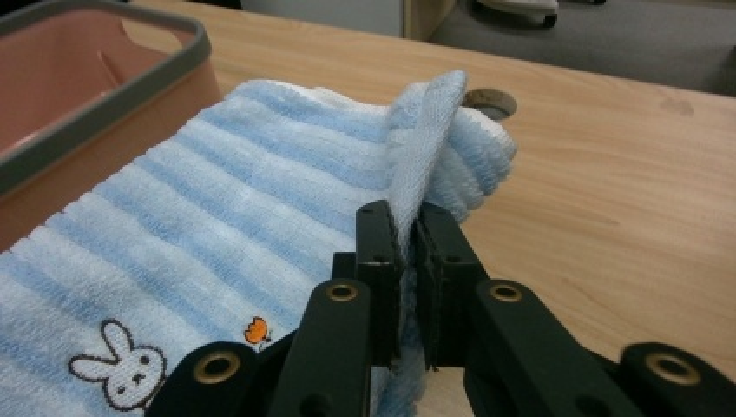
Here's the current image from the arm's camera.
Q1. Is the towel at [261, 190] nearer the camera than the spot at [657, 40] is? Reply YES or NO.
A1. YES

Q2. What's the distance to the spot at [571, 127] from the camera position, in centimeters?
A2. 30.7cm from the camera.

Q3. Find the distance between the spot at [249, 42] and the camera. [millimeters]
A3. About 442mm from the camera.

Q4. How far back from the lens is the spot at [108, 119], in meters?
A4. The camera is 0.221m from the spot at [108, 119].

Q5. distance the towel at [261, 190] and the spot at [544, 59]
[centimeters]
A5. They're about 154.3cm apart.

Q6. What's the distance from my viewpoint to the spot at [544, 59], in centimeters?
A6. The camera is 141.5cm from the spot at [544, 59].

